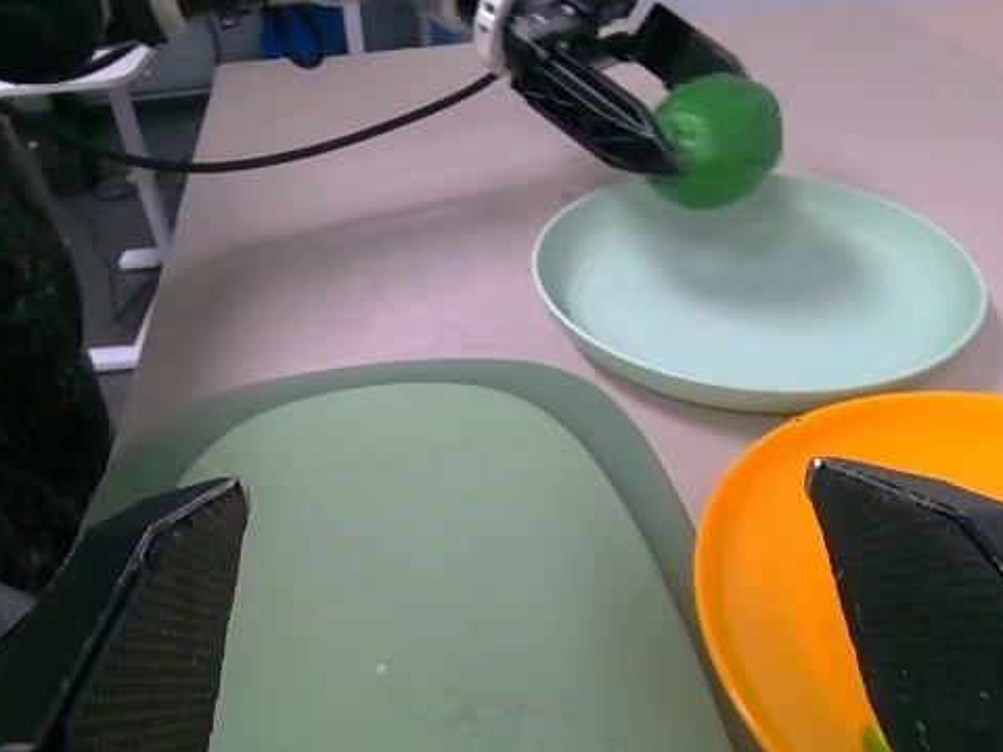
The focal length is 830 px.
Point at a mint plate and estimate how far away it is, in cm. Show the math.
Position in the image: (777, 306)
Endpoints: (544, 300), (985, 287)
Span in the image = √((985 - 544)² + (300 - 287)²) = 441 px
Physical span ≈ 18.4 cm
Distance = focal length · physical span / span in the image = 830 · 18.4 / 441 = 34.6 cm
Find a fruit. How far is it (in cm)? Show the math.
Position in the image: (717, 135)
Endpoints: (719, 74), (719, 208)
Span in the image = 208 - 74 = 134 px
Physical span ≈ 5.5 cm
Distance = focal length · physical span / span in the image = 830 · 5.5 / 134 = 34.1 cm
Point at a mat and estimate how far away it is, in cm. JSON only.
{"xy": [417, 683], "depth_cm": 24.0}
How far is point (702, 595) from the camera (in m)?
0.235
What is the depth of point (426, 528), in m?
0.283
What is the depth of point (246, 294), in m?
0.418
